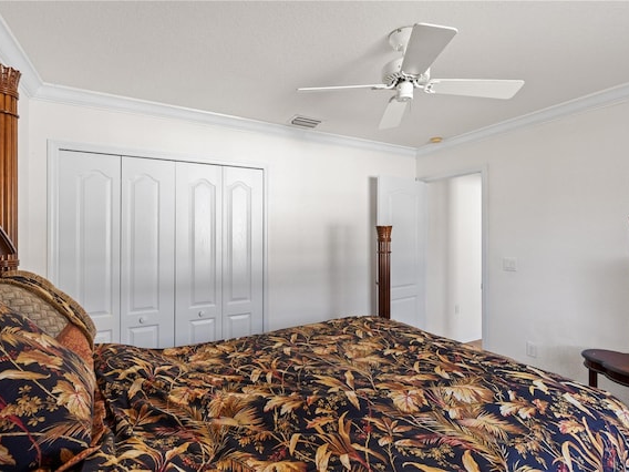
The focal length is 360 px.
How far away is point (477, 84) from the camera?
1.80 m

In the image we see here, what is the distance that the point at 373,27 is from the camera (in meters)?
1.77

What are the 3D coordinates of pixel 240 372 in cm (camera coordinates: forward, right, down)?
(146, -30, 55)

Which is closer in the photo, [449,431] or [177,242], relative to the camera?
[449,431]

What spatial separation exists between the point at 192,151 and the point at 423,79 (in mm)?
2009

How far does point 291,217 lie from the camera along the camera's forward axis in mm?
3475

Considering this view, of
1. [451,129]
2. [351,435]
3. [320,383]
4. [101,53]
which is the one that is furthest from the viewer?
[451,129]

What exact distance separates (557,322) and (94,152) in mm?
3848

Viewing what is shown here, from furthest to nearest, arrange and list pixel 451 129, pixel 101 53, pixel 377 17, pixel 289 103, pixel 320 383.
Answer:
pixel 451 129 > pixel 289 103 > pixel 101 53 > pixel 377 17 > pixel 320 383

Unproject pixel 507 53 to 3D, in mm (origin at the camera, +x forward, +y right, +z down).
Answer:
(2009, 1094, -1031)

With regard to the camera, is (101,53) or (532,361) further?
(532,361)

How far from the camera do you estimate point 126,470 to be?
0.73 metres

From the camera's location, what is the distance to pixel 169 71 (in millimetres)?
2271

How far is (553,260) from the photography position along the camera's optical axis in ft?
9.59

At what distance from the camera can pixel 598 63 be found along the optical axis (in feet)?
6.97

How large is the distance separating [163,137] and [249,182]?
79 centimetres

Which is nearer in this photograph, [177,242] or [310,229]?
[177,242]

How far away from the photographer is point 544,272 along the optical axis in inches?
117

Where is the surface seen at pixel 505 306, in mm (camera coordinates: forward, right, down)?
(3276, 1763, 649)

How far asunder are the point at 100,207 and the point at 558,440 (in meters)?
2.97

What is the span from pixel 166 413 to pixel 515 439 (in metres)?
1.00

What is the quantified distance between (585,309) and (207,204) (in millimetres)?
3138

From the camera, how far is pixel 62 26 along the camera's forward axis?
70.7 inches
